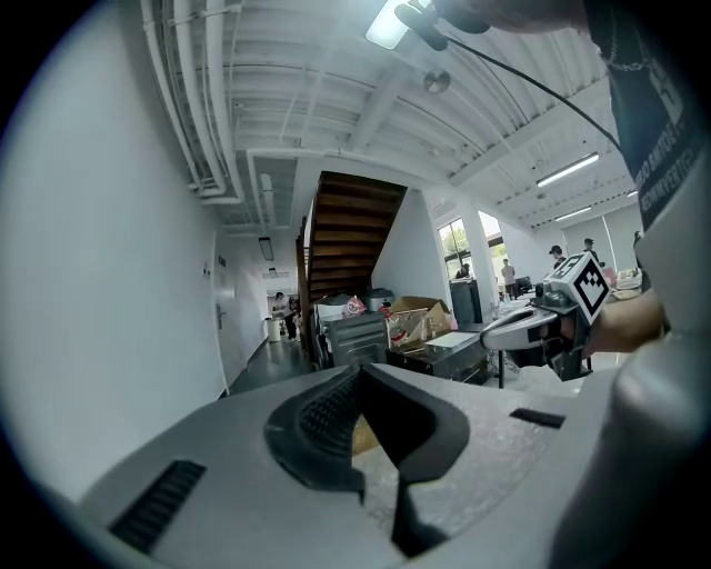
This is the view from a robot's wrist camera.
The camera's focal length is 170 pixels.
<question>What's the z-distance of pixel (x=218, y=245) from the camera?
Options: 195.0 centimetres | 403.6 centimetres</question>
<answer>195.0 centimetres</answer>
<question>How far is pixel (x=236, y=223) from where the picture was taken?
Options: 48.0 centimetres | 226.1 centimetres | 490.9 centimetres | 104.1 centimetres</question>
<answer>226.1 centimetres</answer>
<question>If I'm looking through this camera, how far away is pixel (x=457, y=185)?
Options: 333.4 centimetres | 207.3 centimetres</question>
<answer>207.3 centimetres</answer>
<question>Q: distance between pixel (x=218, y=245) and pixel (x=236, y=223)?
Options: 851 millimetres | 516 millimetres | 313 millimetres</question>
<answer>516 millimetres</answer>
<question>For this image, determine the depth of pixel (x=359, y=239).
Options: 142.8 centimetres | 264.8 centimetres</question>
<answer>264.8 centimetres</answer>
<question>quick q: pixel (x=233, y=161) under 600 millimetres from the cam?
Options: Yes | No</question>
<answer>No</answer>
